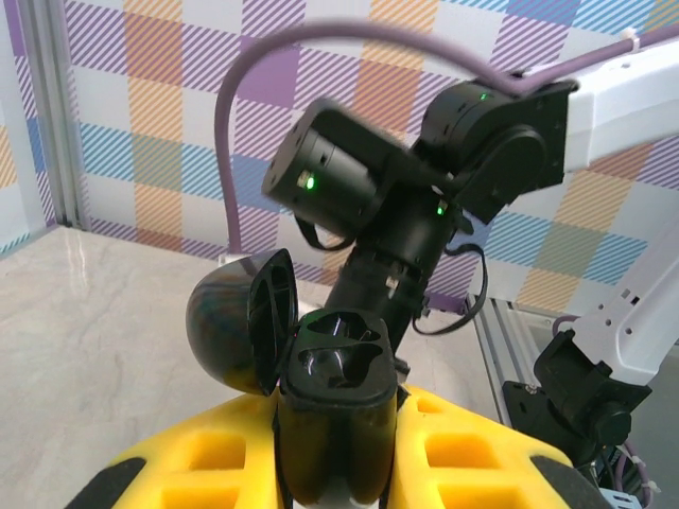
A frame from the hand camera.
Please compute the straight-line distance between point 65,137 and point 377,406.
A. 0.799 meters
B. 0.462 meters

A

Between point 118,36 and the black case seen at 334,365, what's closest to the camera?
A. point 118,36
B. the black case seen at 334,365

B

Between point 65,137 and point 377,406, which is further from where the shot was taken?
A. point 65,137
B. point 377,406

A

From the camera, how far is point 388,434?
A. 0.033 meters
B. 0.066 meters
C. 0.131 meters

B

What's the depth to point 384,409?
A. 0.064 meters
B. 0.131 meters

A

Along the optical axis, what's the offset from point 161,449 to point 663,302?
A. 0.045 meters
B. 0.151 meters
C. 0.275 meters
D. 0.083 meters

C

